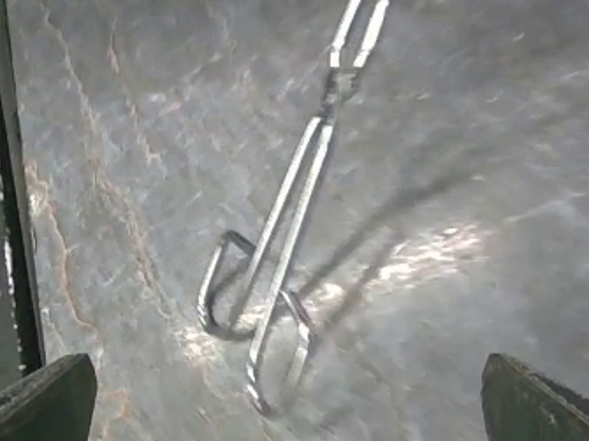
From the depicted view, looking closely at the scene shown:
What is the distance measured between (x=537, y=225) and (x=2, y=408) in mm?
214

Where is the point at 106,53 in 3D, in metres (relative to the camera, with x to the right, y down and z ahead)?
(-0.100, -0.088, 0.373)

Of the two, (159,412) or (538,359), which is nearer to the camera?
(538,359)

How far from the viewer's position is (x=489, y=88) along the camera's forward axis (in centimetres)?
29.0

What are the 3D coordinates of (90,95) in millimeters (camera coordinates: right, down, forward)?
(-107, -65, 368)

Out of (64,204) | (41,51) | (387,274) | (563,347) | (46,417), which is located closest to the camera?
(46,417)

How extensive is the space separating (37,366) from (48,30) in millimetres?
188

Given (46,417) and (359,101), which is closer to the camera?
(46,417)

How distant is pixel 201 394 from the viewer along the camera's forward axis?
295 mm

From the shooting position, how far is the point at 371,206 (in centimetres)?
29.3

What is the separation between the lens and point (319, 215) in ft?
0.986

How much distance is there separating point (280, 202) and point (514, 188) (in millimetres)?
100

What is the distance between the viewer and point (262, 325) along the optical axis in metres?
0.290

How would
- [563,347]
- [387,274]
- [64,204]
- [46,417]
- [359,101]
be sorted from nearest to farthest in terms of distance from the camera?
[46,417] → [563,347] → [387,274] → [359,101] → [64,204]

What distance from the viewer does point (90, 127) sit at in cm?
36.1

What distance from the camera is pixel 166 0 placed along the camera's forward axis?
0.368 meters

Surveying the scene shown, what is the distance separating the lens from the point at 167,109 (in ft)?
1.138

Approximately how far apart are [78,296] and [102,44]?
5.39 inches

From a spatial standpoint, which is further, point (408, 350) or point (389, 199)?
point (389, 199)

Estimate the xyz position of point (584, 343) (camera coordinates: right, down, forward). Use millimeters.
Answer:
(106, 45, 247)

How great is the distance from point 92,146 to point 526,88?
212 millimetres

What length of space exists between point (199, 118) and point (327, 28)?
7.4 centimetres

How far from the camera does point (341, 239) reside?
0.293m
